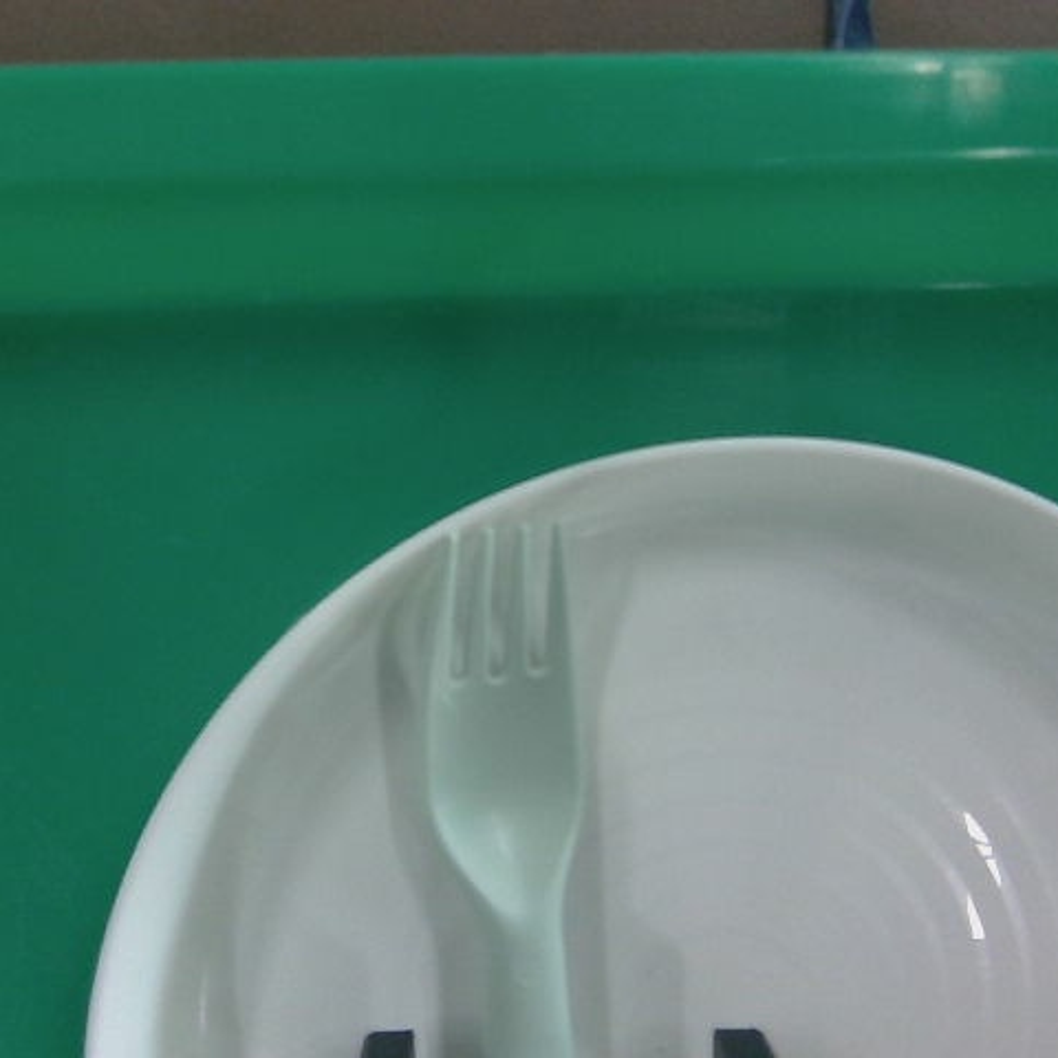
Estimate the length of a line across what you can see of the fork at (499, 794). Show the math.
True size: about 2.3 cm
Edge pixels: (429, 800), (583, 788)
Apparent size = sqrt((583 - 429)^2 + (800 - 788)^2) = 154 px
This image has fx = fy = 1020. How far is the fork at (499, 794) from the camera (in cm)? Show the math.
Distance = focal length * true size / apparent size = 1020 * 2.3 / 154 = 15.2 cm
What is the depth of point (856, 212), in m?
0.14
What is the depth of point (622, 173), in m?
0.12
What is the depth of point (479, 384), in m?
0.15
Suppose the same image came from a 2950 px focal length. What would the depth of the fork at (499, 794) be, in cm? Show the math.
Distance = focal length * true size / apparent size = 2950 * 2.3 / 154 = 44.1 cm
